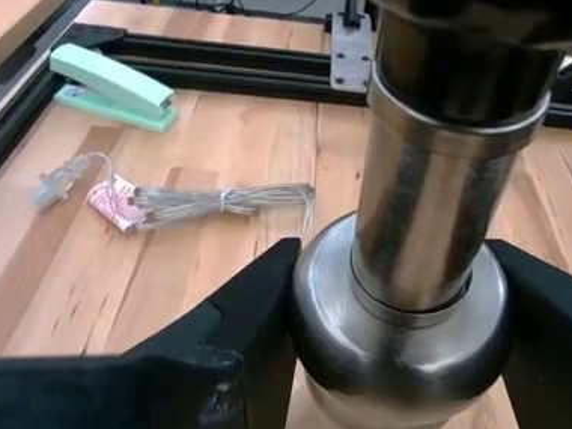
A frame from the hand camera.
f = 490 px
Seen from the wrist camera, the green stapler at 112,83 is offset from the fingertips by 0.214 metres left.
